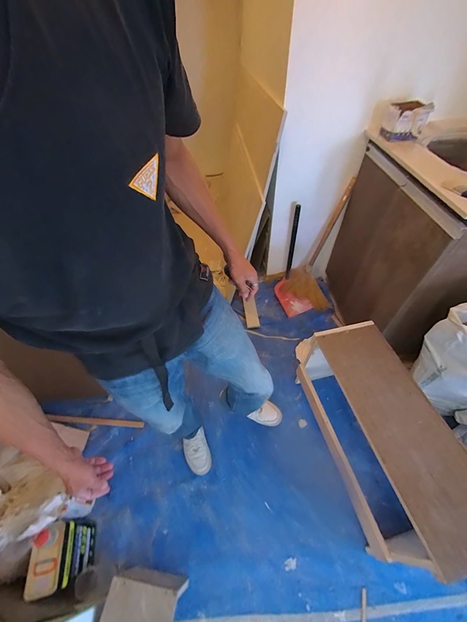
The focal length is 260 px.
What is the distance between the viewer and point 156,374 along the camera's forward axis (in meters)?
0.54

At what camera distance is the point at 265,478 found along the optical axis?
1.10 meters

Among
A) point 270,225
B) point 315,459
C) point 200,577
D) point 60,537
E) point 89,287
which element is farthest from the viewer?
point 270,225

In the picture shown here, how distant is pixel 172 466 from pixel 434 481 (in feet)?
3.06

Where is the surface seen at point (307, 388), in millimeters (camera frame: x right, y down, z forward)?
(328, 345, 1155)

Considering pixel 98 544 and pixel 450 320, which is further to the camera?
pixel 98 544

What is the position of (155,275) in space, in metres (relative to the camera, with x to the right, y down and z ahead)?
(-0.103, -0.046, 0.342)

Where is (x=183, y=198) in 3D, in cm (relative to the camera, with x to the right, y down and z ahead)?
(-9.2, -20.6, 47.9)

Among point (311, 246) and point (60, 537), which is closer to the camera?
point (60, 537)

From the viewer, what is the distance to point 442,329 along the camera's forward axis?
0.89 metres

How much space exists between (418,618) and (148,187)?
1.48m

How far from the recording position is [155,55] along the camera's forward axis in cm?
20.7

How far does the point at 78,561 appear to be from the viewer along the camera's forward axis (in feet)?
2.77

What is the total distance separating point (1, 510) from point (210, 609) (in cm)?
75.3

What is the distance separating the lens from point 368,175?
1.15 meters

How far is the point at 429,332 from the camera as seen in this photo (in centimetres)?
93.3

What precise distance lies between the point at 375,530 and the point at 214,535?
1.837ft

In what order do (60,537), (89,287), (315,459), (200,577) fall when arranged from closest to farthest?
1. (89,287)
2. (60,537)
3. (200,577)
4. (315,459)

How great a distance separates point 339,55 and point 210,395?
5.475 feet

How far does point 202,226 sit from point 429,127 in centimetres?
126.9

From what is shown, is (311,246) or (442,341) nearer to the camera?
(442,341)

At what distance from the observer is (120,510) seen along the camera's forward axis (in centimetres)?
101.8

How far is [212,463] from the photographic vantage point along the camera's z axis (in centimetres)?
112.8
